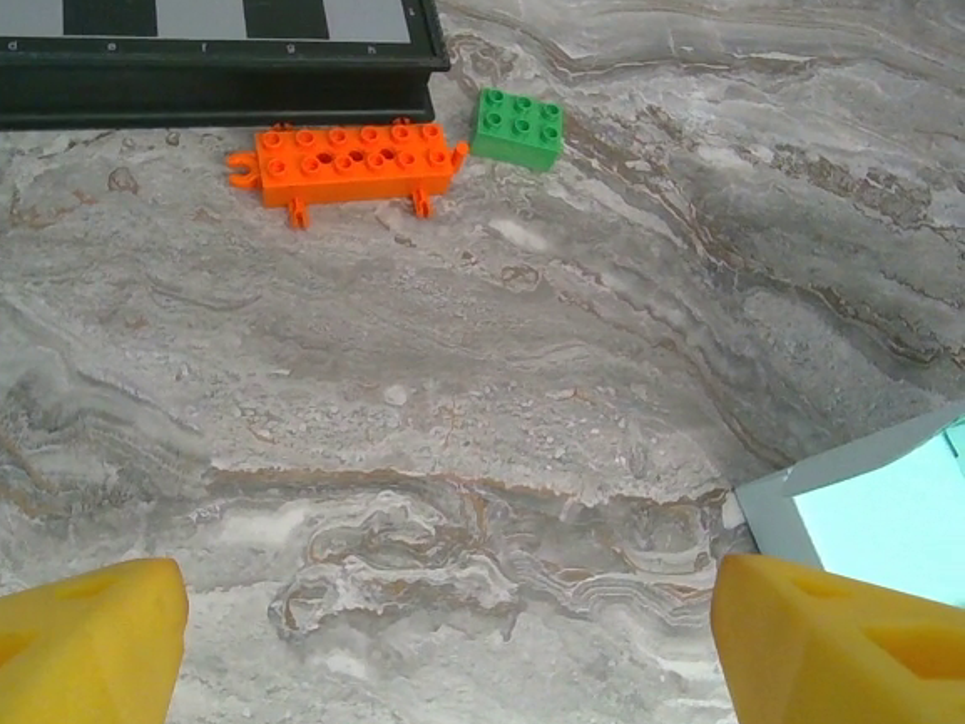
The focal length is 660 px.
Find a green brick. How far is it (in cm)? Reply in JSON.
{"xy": [517, 129], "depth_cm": 35.3}
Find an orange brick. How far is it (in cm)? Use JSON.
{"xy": [375, 163], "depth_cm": 33.0}
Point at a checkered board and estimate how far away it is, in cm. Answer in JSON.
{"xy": [275, 4], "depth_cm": 32.3}
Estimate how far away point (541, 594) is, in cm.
28.9
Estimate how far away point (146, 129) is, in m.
0.329
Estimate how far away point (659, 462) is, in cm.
32.6
